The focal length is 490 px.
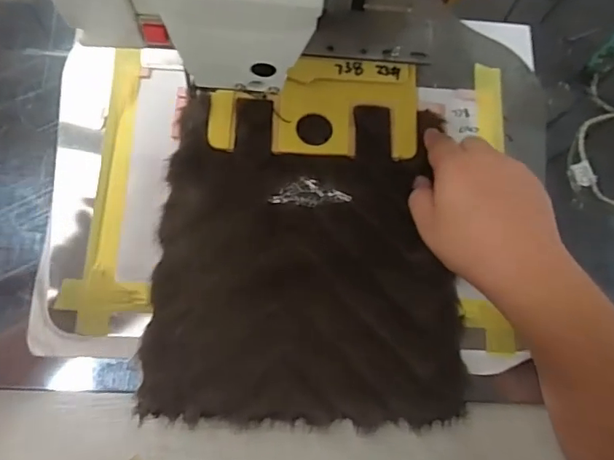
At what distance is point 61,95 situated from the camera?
17.18 inches

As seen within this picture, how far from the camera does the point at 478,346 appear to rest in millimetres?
408

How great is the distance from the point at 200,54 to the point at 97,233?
0.586ft

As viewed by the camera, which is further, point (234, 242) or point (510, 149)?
point (510, 149)

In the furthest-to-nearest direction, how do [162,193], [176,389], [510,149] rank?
[510,149] → [162,193] → [176,389]

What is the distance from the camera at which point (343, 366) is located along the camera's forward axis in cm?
38.2

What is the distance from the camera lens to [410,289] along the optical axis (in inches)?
15.28

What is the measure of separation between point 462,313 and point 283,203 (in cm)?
17.5

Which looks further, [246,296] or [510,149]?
[510,149]

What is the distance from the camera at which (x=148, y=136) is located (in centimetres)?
43.0

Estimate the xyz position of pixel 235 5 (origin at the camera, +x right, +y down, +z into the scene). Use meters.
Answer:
(-0.039, -0.122, 0.267)

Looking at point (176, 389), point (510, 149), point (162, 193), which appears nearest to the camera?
point (176, 389)

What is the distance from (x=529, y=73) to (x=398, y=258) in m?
0.24

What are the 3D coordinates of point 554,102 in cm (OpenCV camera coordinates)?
(24.0, -12.4, 47.6)

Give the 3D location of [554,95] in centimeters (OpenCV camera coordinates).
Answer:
(24.2, -13.1, 47.9)

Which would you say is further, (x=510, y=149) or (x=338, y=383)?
(x=510, y=149)

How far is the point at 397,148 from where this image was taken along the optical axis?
0.44 metres

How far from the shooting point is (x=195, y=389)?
373mm

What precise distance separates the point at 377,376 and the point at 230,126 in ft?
0.79

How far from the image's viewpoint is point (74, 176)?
1.380ft

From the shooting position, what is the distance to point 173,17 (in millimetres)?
286

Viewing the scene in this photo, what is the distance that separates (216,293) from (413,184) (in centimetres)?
18.8

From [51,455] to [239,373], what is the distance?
166mm
